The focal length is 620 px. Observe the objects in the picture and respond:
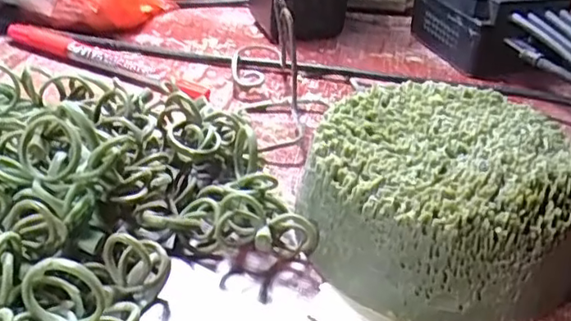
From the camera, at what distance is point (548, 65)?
346 mm

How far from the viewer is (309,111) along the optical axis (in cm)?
33.5

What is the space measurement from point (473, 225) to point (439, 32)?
0.235 meters

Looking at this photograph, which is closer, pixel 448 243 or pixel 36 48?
pixel 448 243

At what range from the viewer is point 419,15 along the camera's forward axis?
0.421m

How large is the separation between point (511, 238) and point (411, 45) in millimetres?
243

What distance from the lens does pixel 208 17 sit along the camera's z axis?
0.440 metres

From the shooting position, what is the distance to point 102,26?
39.3 cm

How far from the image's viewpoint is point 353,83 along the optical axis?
1.184 feet

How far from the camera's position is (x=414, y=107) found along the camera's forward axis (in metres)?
0.246

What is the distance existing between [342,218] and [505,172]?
5.8cm

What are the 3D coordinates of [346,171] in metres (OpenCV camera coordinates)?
(0.021, 0.004, 0.216)

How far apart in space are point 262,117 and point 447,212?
0.149 metres

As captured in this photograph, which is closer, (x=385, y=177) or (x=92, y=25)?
(x=385, y=177)

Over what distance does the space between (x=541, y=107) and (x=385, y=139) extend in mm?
155

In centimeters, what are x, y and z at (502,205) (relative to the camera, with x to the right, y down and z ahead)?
(7.1, 1.5, 20.1)

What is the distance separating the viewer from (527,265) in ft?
0.658

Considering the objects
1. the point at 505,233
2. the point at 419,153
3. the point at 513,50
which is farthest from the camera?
the point at 513,50

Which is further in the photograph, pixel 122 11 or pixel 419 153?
pixel 122 11

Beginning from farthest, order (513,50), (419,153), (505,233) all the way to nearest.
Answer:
(513,50) > (419,153) > (505,233)

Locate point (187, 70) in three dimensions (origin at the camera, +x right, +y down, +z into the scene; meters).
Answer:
(-0.058, -0.053, 0.367)

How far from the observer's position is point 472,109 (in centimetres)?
24.8

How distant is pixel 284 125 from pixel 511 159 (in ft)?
0.427
